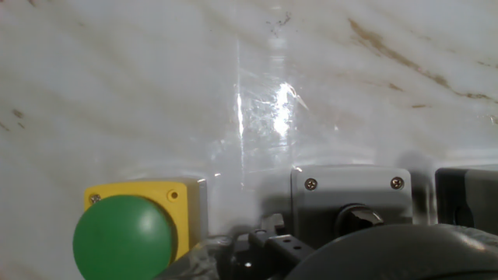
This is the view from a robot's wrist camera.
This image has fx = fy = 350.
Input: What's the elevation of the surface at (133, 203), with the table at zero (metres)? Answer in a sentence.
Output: Its height is 0.084 m.
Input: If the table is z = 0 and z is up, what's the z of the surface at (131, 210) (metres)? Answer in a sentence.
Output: Its height is 0.085 m.
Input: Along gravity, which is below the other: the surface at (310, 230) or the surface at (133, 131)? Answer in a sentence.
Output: It's the surface at (133, 131).
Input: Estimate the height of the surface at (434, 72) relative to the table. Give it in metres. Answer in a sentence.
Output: Its height is 0.000 m.
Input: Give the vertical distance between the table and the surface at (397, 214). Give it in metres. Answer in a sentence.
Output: It's 0.073 m up.
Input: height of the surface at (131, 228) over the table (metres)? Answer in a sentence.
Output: Its height is 0.086 m.
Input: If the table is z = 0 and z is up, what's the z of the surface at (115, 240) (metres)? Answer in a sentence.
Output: Its height is 0.086 m.
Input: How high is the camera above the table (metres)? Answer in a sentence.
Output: It's 0.295 m up.
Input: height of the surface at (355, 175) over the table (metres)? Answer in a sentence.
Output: Its height is 0.073 m.
